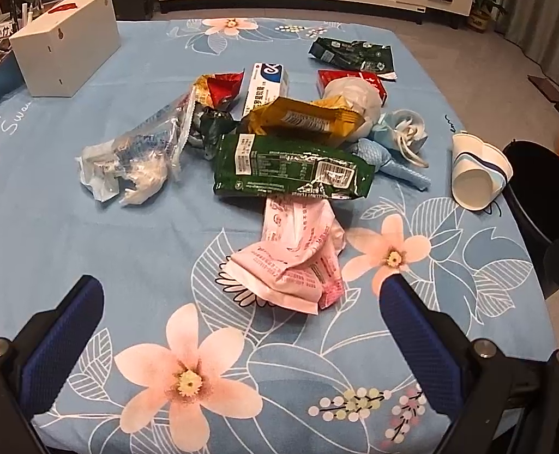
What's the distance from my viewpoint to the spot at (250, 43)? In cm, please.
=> 52.0
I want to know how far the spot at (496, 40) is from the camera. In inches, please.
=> 72.6
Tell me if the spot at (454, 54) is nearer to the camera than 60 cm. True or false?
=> false
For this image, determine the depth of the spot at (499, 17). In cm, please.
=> 185.4
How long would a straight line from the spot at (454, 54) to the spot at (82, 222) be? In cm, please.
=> 199.6
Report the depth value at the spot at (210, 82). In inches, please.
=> 14.7
